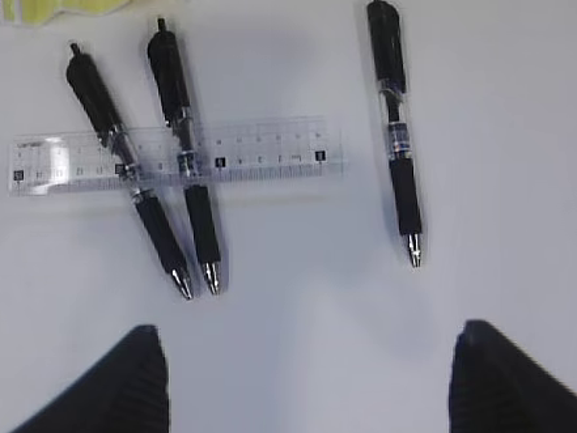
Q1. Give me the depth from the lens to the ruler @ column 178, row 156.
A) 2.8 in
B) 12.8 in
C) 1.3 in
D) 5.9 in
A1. B)

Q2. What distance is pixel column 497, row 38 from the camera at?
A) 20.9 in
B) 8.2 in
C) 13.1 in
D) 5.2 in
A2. C)

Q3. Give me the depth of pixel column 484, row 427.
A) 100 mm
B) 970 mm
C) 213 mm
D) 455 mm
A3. A)

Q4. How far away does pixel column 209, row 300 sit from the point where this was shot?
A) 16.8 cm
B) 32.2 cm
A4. B)

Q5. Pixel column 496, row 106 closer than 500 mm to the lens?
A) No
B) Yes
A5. B)

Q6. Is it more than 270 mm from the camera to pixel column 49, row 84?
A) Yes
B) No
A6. A)

